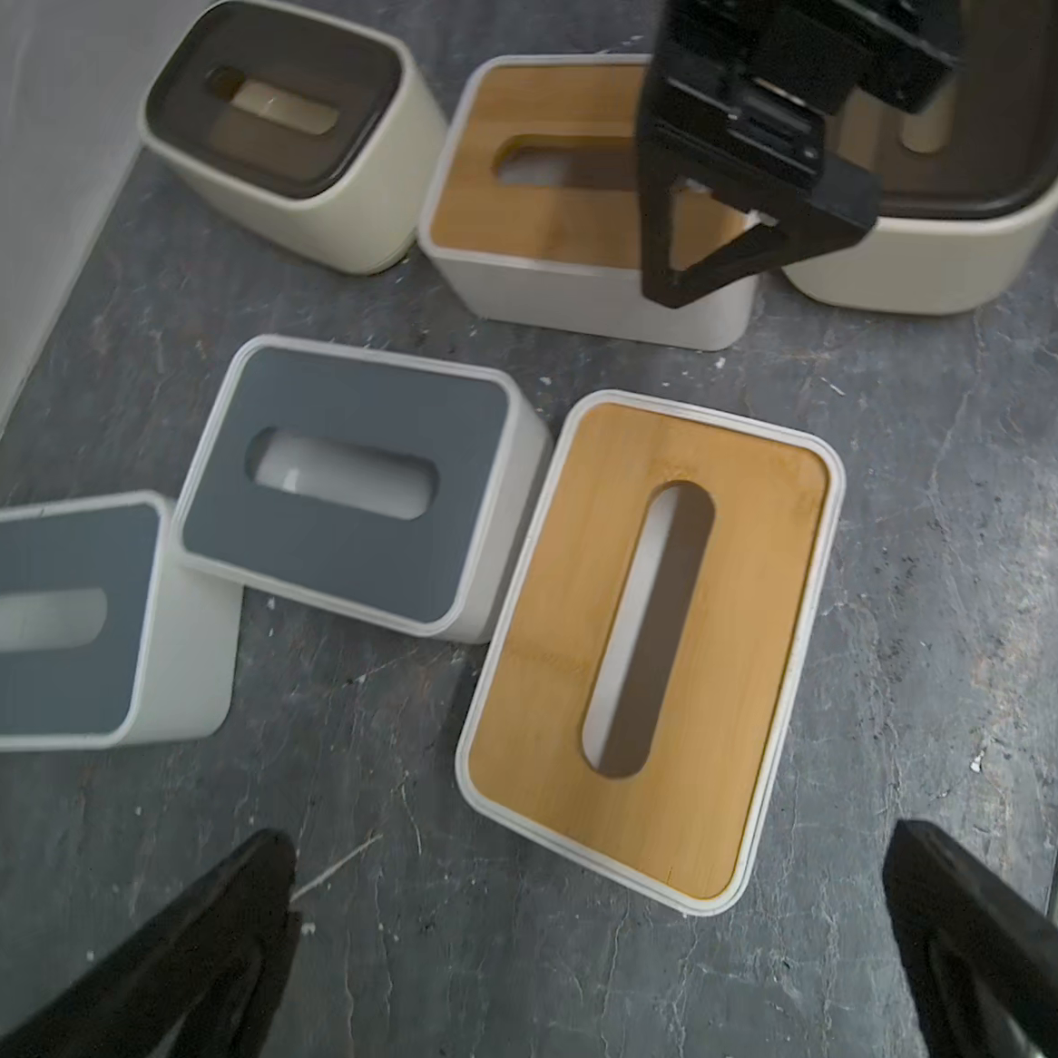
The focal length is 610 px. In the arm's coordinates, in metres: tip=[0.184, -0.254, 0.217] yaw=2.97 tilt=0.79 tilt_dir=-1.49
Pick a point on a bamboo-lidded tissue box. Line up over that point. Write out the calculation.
Bamboo-lidded tissue box: at (631, 705)
Where the gripper would land: (687, 777)
Gap right in the image ≈ -0.021 m
Gap up in the image ≈ 0.025 m
Image right, in the arm's axes = (cos(yaw), sin(yaw)) = (cos(2.97), sin(2.97)) = (-0.985, 0.171)
Image up, in the arm's axes = (-sin(yaw), cos(yaw)) = (-0.171, -0.985)
Move = gap right × image right + gap up × image up = -0.021 × (-0.985, 0.171) + 0.025 × (-0.171, -0.985) = (0.016, -0.028) m
Target = tip + move = (0.184, -0.254) + (0.016, -0.028) = (0.200, -0.282) m
Length of the move = √(0.016² + (-0.028)²) = 0.032 m
Lined up before moving (within 0.02 m)? 0.032 ≥ 0.02, so no
